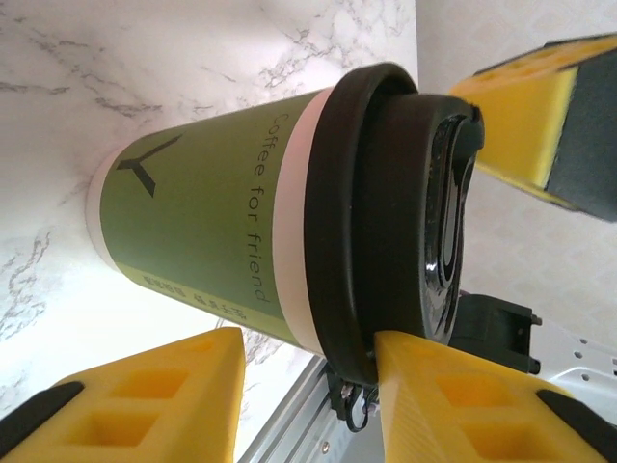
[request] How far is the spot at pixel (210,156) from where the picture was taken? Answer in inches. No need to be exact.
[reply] 4
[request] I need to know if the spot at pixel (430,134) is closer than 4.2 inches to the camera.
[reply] Yep
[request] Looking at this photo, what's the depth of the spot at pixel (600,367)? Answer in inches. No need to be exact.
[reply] 12
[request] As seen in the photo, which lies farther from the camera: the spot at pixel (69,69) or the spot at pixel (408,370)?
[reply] spot at pixel (69,69)
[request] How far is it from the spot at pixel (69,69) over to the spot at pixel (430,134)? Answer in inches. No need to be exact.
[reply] 5
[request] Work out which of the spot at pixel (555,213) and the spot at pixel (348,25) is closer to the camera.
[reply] spot at pixel (348,25)
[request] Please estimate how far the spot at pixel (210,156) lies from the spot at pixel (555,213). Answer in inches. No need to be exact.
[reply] 24
